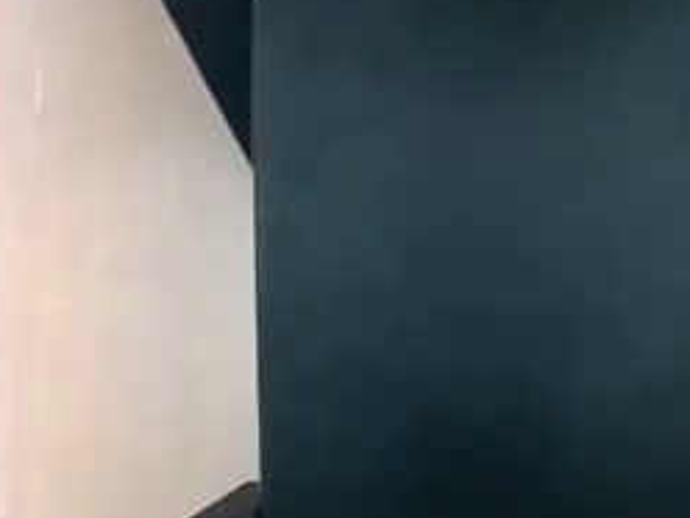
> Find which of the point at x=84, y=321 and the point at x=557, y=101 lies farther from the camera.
the point at x=84, y=321
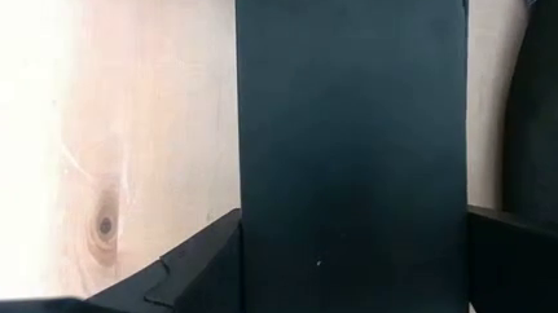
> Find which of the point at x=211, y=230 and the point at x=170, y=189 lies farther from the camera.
the point at x=170, y=189
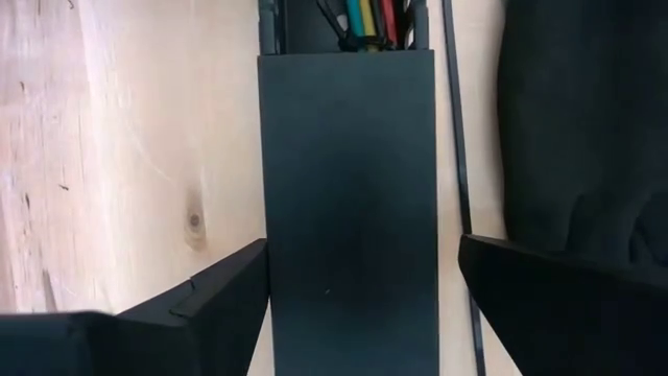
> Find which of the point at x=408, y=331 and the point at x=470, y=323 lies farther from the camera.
the point at x=470, y=323
